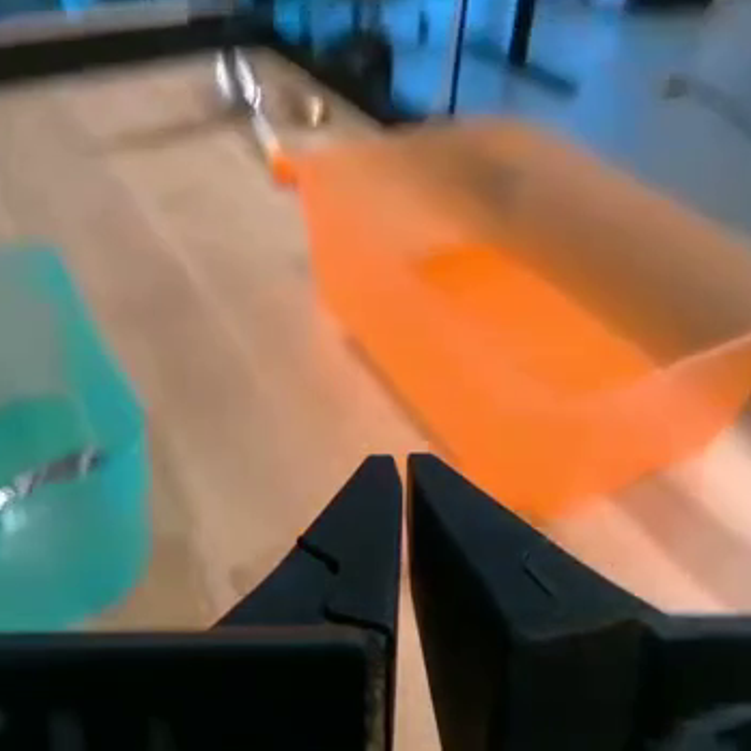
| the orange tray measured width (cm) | 19.6 |
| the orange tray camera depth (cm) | 33.0 |
